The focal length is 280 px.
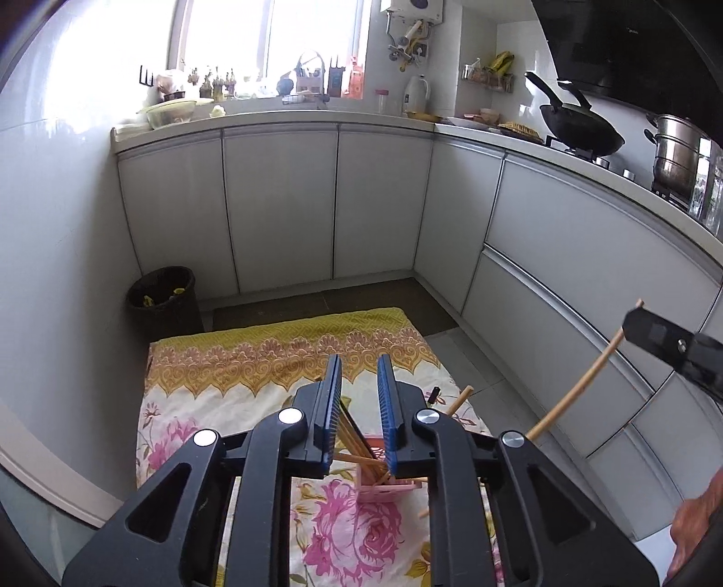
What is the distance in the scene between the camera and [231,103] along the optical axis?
103.8 cm

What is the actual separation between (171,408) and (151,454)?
3.99 inches

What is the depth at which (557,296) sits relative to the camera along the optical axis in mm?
630

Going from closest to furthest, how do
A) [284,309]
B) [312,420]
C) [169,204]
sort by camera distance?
[312,420] → [169,204] → [284,309]

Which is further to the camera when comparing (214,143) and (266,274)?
(266,274)

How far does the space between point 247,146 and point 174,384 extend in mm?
742

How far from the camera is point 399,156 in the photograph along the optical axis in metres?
0.984

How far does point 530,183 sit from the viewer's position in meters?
0.640

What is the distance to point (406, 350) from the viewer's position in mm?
576

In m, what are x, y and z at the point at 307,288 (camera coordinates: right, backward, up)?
(-0.234, -1.197, 0.029)

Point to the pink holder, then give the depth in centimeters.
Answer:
(384, 490), 26.3 centimeters

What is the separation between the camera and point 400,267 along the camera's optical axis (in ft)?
4.329

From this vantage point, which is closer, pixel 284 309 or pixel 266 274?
pixel 266 274

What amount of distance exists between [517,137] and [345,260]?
0.950 metres

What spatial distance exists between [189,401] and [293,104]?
1.273 metres

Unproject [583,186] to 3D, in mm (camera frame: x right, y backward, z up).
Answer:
(544, -483, 267)

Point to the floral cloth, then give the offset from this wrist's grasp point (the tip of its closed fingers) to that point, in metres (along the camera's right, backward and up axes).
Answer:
[252,375], offset (-0.204, -0.351, -0.116)

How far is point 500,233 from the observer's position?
79.6 cm

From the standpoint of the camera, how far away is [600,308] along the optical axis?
1.633 ft
